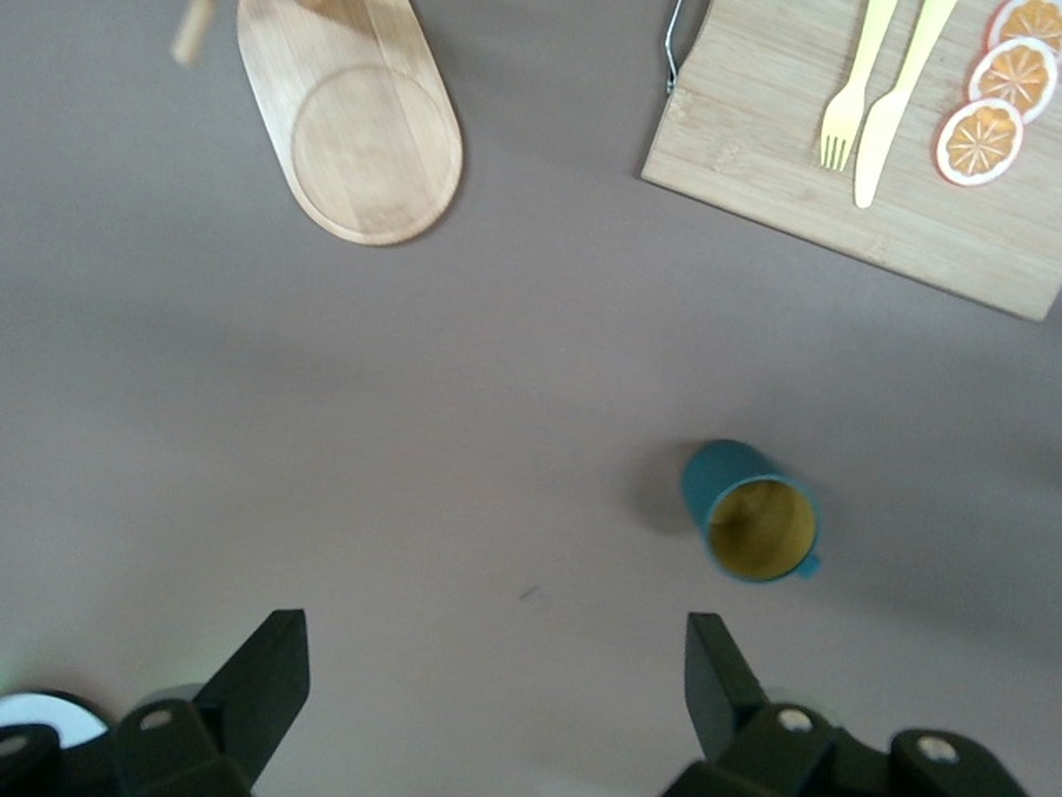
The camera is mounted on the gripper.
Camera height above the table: 51.8 cm
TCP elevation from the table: 37.3 cm
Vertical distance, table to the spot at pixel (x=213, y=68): 0.0 cm
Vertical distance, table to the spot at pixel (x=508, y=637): 0.0 cm
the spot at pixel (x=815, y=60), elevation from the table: 1.6 cm
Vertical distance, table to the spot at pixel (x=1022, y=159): 1.6 cm
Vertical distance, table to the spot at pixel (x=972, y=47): 1.7 cm
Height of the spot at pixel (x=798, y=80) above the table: 1.6 cm
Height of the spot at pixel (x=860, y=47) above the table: 2.1 cm
